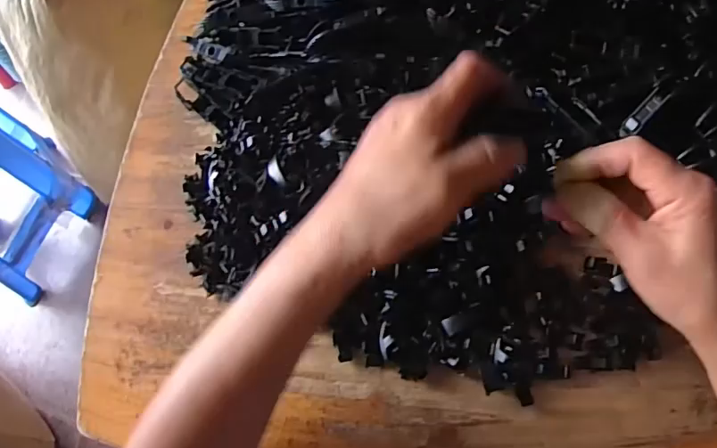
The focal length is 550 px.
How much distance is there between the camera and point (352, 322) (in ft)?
1.155

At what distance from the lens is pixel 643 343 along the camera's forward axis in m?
0.311

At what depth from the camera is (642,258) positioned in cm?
22.9

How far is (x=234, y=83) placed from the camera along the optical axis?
0.410m

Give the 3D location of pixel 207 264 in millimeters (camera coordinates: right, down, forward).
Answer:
(-111, 30, 386)

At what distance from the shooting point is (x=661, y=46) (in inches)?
13.11

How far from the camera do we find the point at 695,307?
0.219 m

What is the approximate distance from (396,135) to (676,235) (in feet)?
0.456

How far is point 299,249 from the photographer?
253 millimetres

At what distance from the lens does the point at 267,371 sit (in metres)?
0.267

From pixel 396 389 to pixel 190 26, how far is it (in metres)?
0.360

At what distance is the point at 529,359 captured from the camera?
1.067ft

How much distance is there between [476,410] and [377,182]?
0.172 m

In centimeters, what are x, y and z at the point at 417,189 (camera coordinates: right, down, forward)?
(2.5, -1.5, 23.1)

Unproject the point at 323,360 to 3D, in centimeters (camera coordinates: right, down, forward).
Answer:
(-2.7, 8.9, 35.7)
